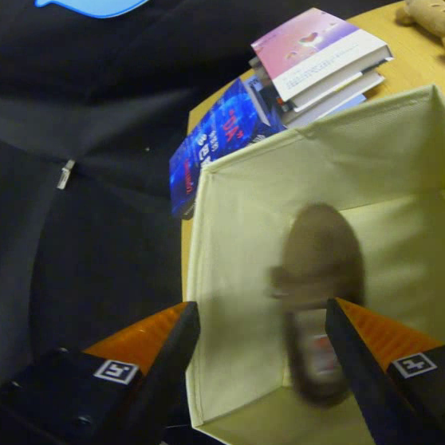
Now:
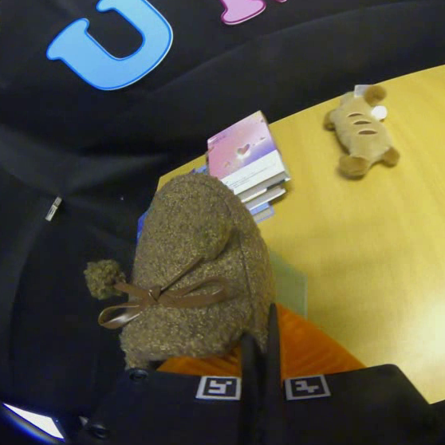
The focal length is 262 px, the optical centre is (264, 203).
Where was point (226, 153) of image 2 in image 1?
[284, 47]
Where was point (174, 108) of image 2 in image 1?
[199, 24]
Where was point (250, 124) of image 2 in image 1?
[307, 18]
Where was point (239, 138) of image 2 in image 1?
[298, 31]
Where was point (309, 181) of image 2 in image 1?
[406, 71]
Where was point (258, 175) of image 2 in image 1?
[346, 54]
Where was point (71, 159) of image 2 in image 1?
[79, 112]
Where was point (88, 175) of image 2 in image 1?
[103, 126]
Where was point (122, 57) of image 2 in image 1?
out of view
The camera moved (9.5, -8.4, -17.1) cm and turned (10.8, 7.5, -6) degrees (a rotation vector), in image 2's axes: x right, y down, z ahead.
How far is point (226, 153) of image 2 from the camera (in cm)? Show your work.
In image 1: (284, 47)
Lens distortion: too large to triangulate
Estimated depth ≈ 56.9 cm
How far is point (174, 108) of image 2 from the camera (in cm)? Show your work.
In image 1: (199, 24)
Lens distortion: too large to triangulate
Estimated depth ≈ 69.1 cm
